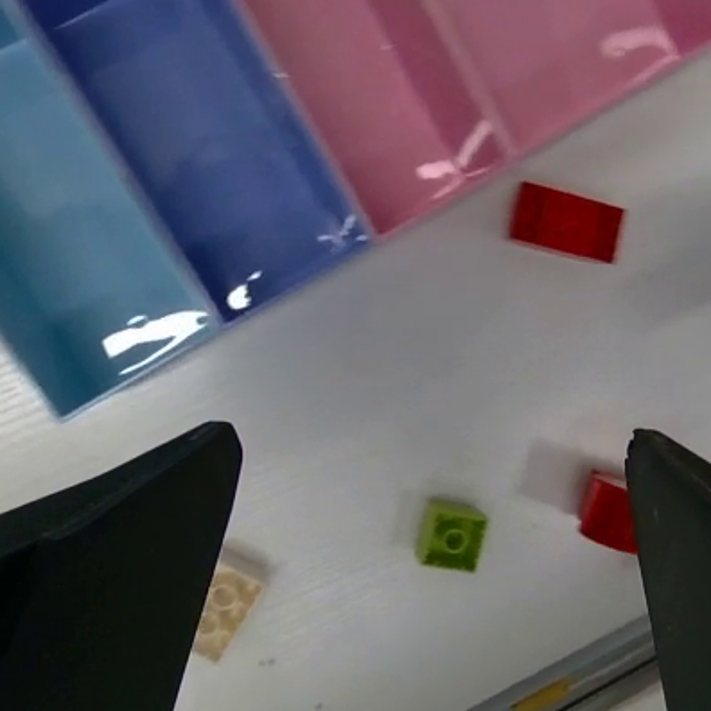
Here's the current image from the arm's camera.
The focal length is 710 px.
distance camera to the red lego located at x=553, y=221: 15.1 inches
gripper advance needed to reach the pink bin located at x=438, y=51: 9.0 inches
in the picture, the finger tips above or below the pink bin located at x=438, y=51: below
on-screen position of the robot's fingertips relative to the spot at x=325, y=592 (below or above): above
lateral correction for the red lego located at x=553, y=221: right
